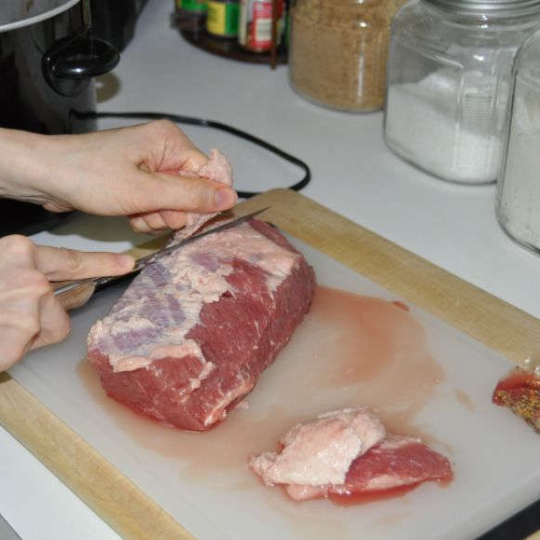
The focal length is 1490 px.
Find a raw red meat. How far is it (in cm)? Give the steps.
Position in the image: (202, 325)
Edges: (113, 397), (294, 250)
Apparent size = sqrt((294 - 113)^2 + (397 - 250)^2) = 233 px
True size ≈ 16.0 cm
Distance = focal length * true size / apparent size = 1490 * 16.0 / 233 = 102.3 cm
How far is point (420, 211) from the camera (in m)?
1.200
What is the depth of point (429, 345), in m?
1.041
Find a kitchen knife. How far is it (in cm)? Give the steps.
Position in the image: (88, 284)
Edges: (60, 297), (267, 208)
Apparent size = sqrt((267 - 60)^2 + (297 - 208)^2) = 225 px
True size ≈ 16.0 cm
Distance = focal length * true size / apparent size = 1490 * 16.0 / 225 = 106.0 cm
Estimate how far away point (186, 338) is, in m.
1.005
